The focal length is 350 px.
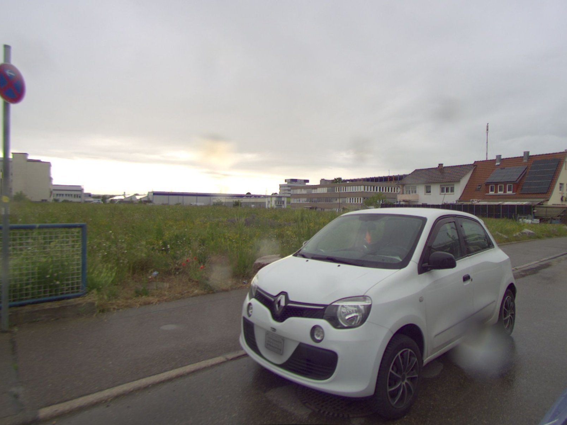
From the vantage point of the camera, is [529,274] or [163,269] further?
[529,274]

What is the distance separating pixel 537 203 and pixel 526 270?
120ft

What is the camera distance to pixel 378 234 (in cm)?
458

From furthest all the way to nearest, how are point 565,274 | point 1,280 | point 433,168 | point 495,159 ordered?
1. point 433,168
2. point 495,159
3. point 565,274
4. point 1,280

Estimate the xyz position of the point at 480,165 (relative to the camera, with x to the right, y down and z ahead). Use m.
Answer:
(29.32, -6.71, 51.09)

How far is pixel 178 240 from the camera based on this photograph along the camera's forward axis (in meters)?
9.29

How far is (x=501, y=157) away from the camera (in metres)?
48.6

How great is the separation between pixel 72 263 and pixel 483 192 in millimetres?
52664

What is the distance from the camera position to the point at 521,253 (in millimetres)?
12148

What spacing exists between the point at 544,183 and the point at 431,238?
160ft

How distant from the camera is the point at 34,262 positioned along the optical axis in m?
5.13

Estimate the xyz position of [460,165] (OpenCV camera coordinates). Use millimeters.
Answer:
(28099, -7255, 54572)

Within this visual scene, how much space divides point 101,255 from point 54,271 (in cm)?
194

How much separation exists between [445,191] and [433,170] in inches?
244

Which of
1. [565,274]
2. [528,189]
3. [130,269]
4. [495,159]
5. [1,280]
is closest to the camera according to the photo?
[1,280]

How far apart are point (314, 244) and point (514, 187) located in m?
50.1

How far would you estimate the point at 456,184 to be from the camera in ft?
167

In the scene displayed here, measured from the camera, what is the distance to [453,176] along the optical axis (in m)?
51.7

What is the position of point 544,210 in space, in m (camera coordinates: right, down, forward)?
(28.85, -0.22, 37.62)

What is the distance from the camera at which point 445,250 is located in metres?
3.87

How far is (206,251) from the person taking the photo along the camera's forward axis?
8378 mm

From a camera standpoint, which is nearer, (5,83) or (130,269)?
(5,83)
